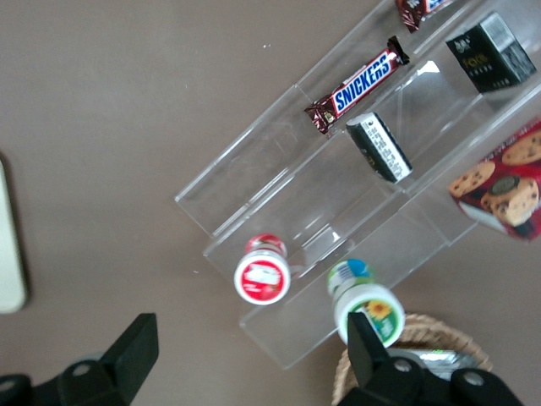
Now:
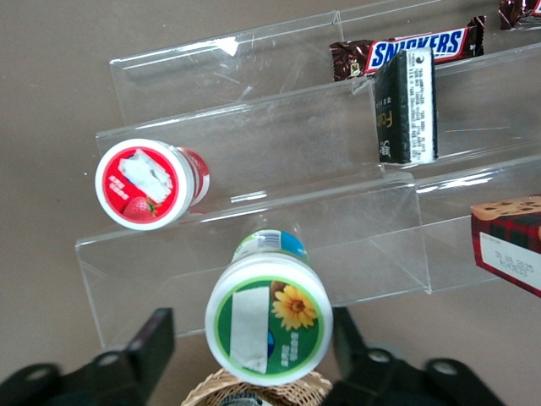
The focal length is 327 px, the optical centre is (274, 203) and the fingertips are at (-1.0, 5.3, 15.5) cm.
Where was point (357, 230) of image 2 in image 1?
[388, 235]
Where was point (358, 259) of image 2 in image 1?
[398, 250]
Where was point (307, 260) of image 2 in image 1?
[371, 277]
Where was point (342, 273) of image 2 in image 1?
[393, 262]
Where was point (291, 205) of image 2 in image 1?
[343, 242]
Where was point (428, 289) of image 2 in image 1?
[448, 243]
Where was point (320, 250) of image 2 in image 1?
[373, 257]
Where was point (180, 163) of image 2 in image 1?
[274, 257]
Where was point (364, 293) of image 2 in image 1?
[411, 266]
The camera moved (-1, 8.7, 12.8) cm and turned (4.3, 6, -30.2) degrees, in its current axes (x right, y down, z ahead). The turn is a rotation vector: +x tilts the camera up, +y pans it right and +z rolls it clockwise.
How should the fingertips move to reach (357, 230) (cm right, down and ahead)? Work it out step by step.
Same point in image 1: (388, 235)
Lens distortion: small
Corrected for the turn = (388, 235) rotated by (-4.3, -6, 30.2) degrees = (317, 302)
Shift in y = 302 - 230 = 72 px
Pixels from centre = 302 - 203 = 99 px
Depth = (focal length * move down - pixels from centre * move ahead) / shift = (327 * 8.7 - 99 * 12.8) / 72 = (2844.9 - 1267.2) / 72 = 1577.7 / 72 = 21.9 cm
Right of the camera = (x - centre x) * depth / focal length = (357 - 274) * 21.9 / 327 = 5.6 cm
Down from the camera = (y - centre y) * depth / focal length = (230 - 203) * 21.9 / 327 = 1.8 cm
Offset = (right, down, depth) - fingertips = (5.6, 1.8, 21.9) - (-1.0, 5.3, 15.5) = (6.6, -3.5, 6.4) cm
If I closed now, would that point be between the fingertips? no
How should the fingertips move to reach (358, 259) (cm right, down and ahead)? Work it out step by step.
Same point in image 1: (398, 250)
Lens distortion: small
Corrected for the turn = (398, 250) rotated by (-4.3, -6, 30.2) degrees = (318, 320)
Shift in y = 320 - 259 = 61 px
Pixels from centre = 320 - 203 = 117 px
Depth = (focal length * move down - pixels from centre * move ahead) / shift = (327 * 8.7 - 117 * 12.8) / 61 = (2844.9 - 1497.6) / 61 = 1347.3 / 61 = 22.1 cm
Right of the camera = (x - centre x) * depth / focal length = (358 - 274) * 22.1 / 327 = 5.7 cm
Down from the camera = (y - centre y) * depth / focal length = (259 - 203) * 22.1 / 327 = 3.8 cm
Offset = (right, down, depth) - fingertips = (5.7, 3.8, 22.1) - (-1.0, 5.3, 15.5) = (6.7, -1.5, 6.6) cm
If I closed now, would that point be between the fingertips? no
